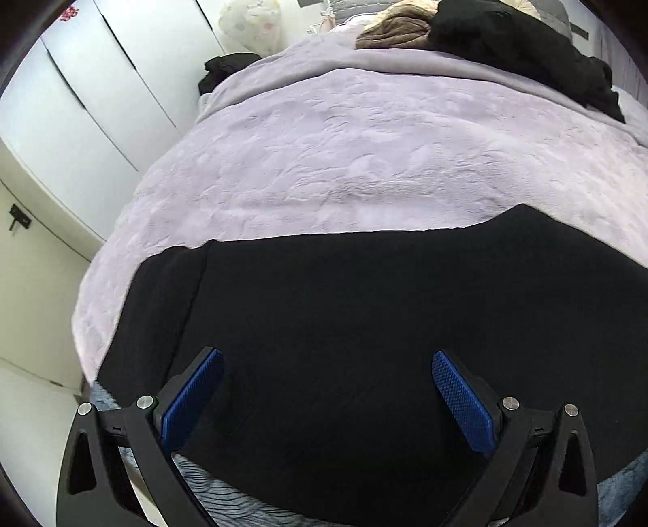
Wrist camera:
<question>Please report the distance between the lens and the spot at (459, 293). Answer in a sentence.</question>
<answer>The camera is separated from the spot at (459, 293) by 11.8 centimeters.</answer>
<question>In this picture, how far from the camera is the spot at (315, 476)? Answer in a sentence.</question>
<answer>The z-distance from the camera to the spot at (315, 476) is 9.4 centimeters.</answer>
<question>Need depth of the spot at (495, 213) from the camera. Answer in a sentence.</question>
<answer>Seen from the camera, the spot at (495, 213) lies at a depth of 15.0 centimeters.</answer>
<question>Farther one, the spot at (204, 292) or the spot at (497, 352)? Answer in a sentence.</question>
<answer>Given the spot at (204, 292) and the spot at (497, 352), the farther one from the lens is the spot at (204, 292).</answer>
<question>Does the gap between the lens and the spot at (452, 359) exceed 16 centimeters?</question>
<answer>no</answer>
<question>Estimate the distance between the camera and the spot at (391, 160). Answer in a sentence.</question>
<answer>The distance between the lens and the spot at (391, 160) is 19.8 centimeters.</answer>
<question>Tell me how far it is between the spot at (497, 352) and the spot at (452, 359). Reply in plain English.</question>
<answer>Straight-line distance, the spot at (497, 352) to the spot at (452, 359): 3.3 centimeters.</answer>
